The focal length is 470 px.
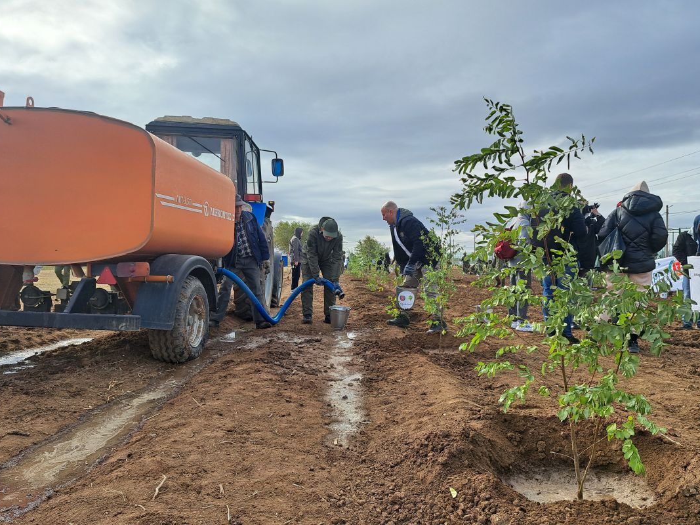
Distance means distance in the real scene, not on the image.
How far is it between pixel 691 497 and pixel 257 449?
217 cm

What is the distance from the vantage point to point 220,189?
20.0ft

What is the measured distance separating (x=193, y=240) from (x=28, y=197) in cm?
157

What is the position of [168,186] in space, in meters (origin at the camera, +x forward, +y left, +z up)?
(4.70, 1.78, 0.75)

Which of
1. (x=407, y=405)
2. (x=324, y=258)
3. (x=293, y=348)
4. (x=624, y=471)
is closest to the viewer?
(x=624, y=471)

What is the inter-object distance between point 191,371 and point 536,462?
3486 millimetres

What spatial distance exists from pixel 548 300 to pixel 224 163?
6.42 metres

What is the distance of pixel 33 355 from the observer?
5480mm

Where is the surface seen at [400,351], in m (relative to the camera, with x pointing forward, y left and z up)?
(5.51, -0.60, -1.05)

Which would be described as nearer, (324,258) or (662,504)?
(662,504)

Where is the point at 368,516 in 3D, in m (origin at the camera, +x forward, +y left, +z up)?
(2.15, -0.08, -1.16)

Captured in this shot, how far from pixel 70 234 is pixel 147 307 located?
1.02 meters

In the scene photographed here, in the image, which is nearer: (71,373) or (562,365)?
(562,365)

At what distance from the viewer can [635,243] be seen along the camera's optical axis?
5217 mm

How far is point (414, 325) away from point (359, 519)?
5.59 meters

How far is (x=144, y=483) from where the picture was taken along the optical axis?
233 centimetres

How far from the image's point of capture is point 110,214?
4.56 m

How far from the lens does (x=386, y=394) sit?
400cm

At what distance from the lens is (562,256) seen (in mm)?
2348

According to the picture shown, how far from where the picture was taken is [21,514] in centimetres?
228

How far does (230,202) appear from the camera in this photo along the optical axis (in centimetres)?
654

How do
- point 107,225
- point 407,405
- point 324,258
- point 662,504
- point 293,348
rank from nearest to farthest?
point 662,504 → point 407,405 → point 107,225 → point 293,348 → point 324,258

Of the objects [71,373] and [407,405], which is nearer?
[407,405]
